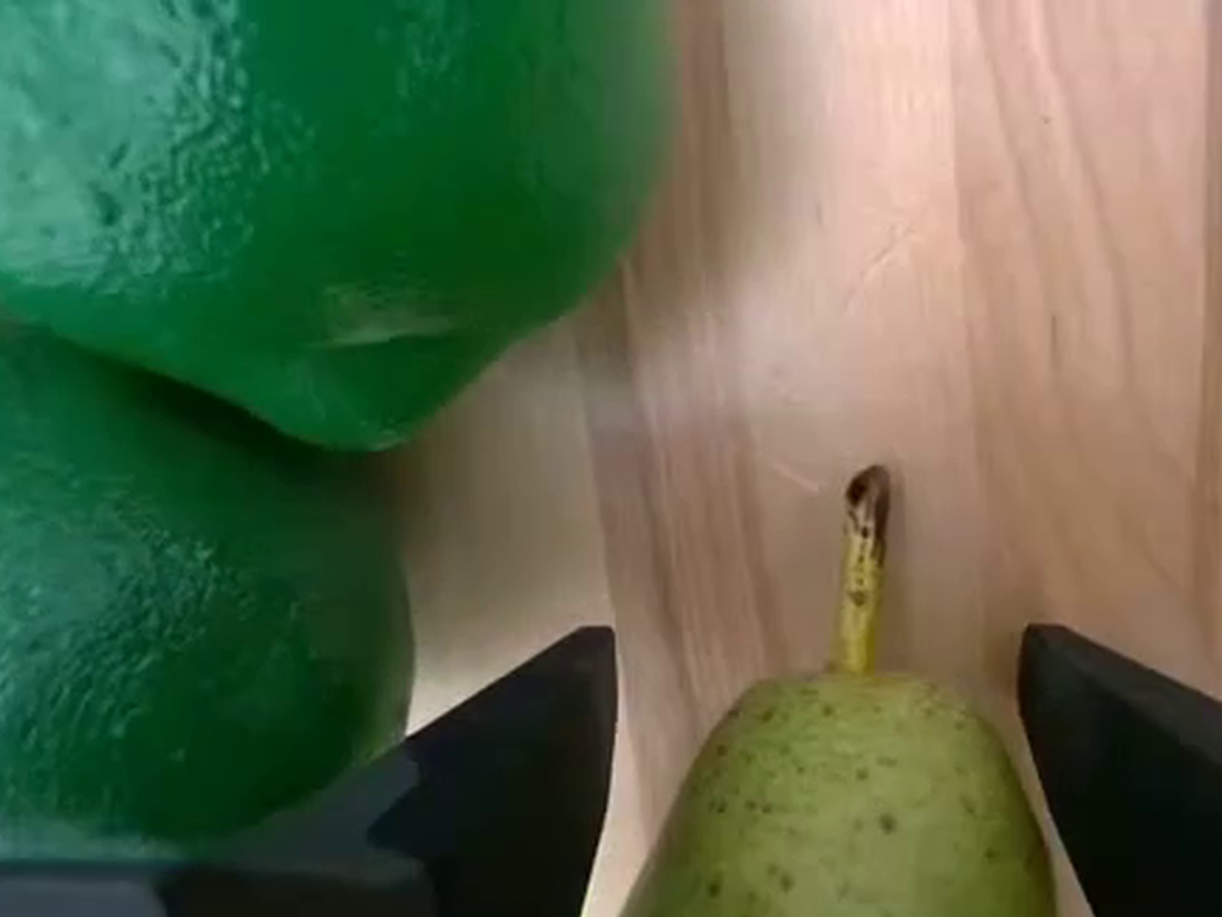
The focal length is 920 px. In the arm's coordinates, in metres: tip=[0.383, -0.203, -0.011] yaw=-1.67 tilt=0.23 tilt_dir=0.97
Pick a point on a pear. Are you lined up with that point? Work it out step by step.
Pear: pixel (845, 890)
Going straight down, the gripper lands at: (819, 675)
Gap right in the picture ≈ 0.006 m
Gap up in the picture ≈ -0.003 m
Picture right, in the arm's axes = (cos(yaw), sin(yaw)) = (cos(-1.67), sin(-1.67)) = (-0.099, -0.995)
Picture up, in the arm's axes = (-sin(yaw), cos(yaw)) = (0.995, -0.099)
Move = gap right · picture right + gap up · picture up = 0.006 · (-0.099, -0.995) + (-0.003) · (0.995, -0.099) = (-0.004, -0.006) m
Target = tip + move = (0.383, -0.203) + (-0.004, -0.006) = (0.379, -0.209) m
Distance to move = √((-0.004)² + (-0.006)²) = 0.007 m
Lined up (within 0.02 m)? 0.007 < 0.02, so yes
